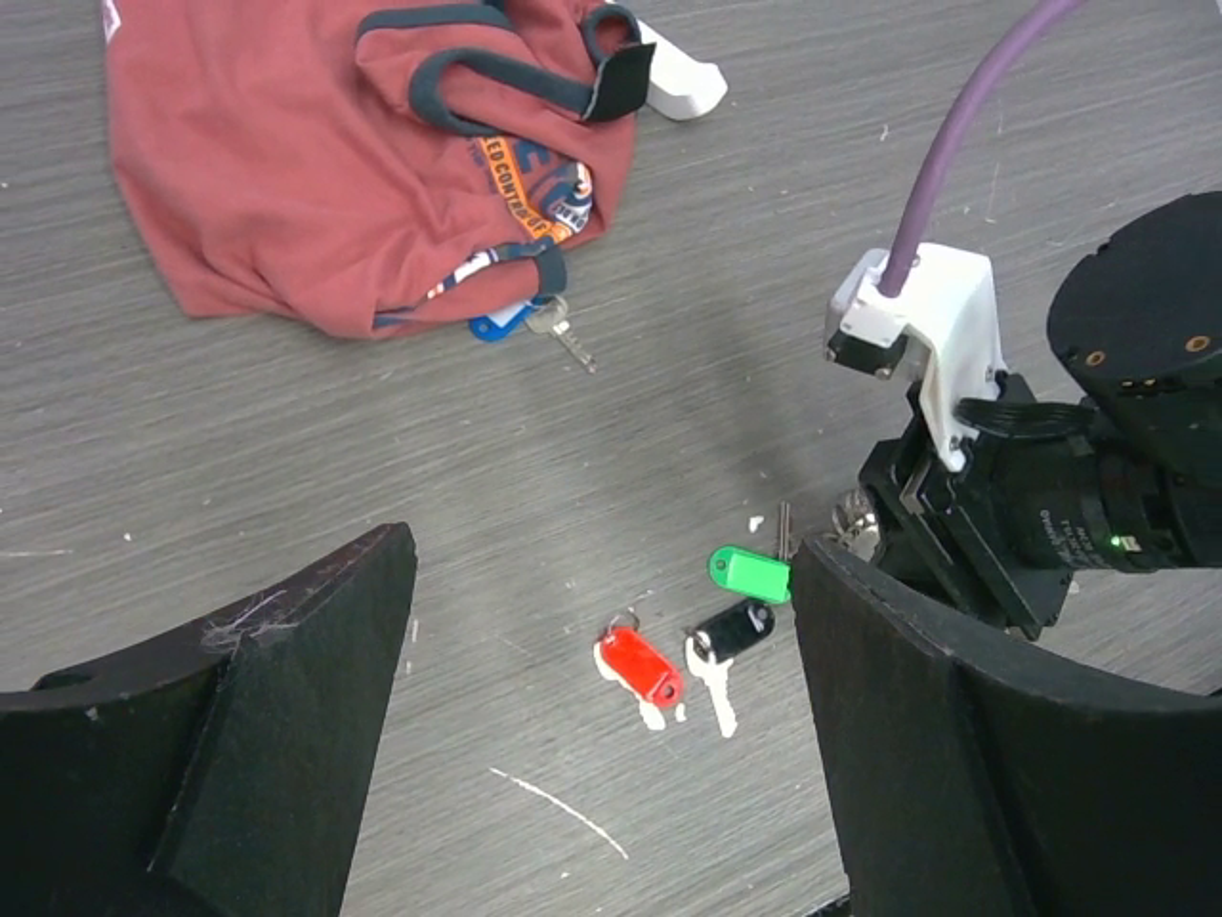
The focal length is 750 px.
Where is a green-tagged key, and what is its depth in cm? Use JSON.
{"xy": [749, 574], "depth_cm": 39.4}
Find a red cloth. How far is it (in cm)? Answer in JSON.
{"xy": [302, 180], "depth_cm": 35.8}
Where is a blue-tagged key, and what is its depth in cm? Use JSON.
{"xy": [493, 325], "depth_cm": 39.4}
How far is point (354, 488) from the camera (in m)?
0.37
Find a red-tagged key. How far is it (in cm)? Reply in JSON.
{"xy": [631, 658], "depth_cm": 37.0}
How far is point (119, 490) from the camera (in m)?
0.34
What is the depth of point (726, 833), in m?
0.37
